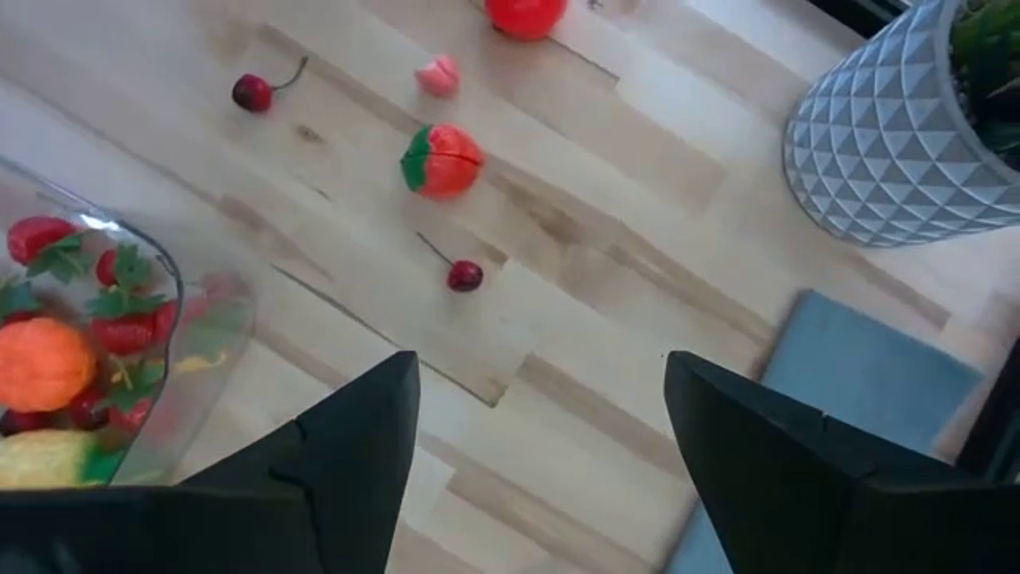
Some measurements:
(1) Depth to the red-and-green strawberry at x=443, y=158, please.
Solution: 302 mm
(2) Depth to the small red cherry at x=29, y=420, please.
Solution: 289 mm
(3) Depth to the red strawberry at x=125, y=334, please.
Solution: 292 mm
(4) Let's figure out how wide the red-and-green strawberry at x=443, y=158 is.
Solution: 43 mm
